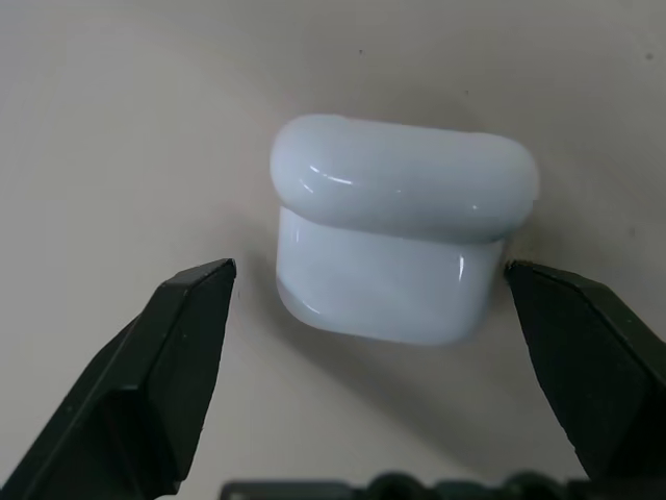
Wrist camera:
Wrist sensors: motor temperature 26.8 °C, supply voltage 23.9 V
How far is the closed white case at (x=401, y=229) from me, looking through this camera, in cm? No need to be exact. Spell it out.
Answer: eight centimetres
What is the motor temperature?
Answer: The motor temperature is 26.8 °C.
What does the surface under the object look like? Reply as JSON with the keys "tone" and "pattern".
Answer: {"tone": "pale", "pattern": "plain with a few dark specks"}
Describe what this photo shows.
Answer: A glossy white object with rounded edges and a wider, lid-like top part lies on a plain, pale surface. Two black gripper fingers reach in from the lower left and lower right, on either side of it. The surface has a few small dark specks and a soft shadow around the object.
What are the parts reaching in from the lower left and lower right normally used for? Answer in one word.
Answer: Gripping
